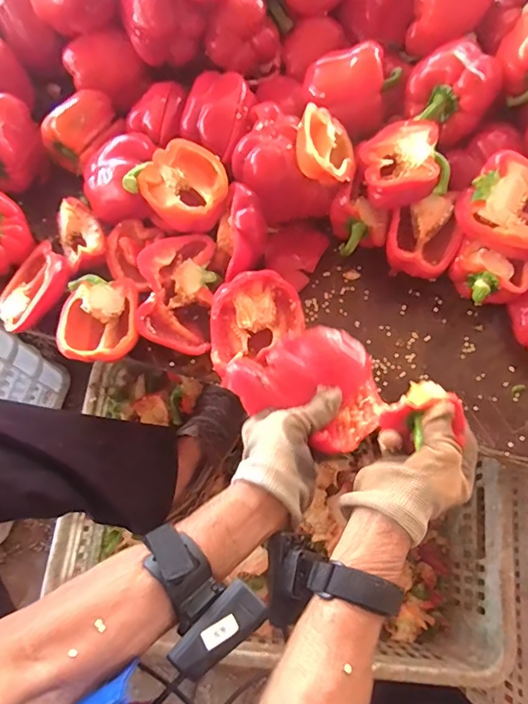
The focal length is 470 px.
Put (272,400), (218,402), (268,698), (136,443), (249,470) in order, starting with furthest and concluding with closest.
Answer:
(218,402), (136,443), (272,400), (249,470), (268,698)

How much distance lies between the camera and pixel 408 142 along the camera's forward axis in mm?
507

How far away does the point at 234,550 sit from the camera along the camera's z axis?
1.129ft

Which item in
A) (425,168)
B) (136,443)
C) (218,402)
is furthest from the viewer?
(218,402)

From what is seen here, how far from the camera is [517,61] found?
1.689 feet

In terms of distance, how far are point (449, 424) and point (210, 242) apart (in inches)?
12.47

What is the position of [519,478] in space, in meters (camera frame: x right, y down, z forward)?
(0.354, 0.178, 0.620)

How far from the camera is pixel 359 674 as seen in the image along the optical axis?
281 mm

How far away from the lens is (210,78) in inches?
22.75

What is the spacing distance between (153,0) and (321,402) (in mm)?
466

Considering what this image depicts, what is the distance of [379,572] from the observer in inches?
12.52

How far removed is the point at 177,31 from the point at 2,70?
0.20 meters

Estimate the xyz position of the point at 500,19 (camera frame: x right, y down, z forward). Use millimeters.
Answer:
(264, -364, 559)

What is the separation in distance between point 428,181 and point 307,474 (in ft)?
1.05

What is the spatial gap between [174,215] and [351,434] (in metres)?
0.29

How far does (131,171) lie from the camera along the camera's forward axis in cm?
51.9

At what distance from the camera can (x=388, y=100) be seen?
570mm

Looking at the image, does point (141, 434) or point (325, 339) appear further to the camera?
point (141, 434)

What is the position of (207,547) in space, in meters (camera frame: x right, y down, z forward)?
(-0.041, 0.144, 0.331)

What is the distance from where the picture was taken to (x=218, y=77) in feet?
1.90

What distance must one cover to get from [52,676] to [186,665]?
0.08 meters

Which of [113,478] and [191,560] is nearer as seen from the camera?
[191,560]

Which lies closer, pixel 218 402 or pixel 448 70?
pixel 448 70
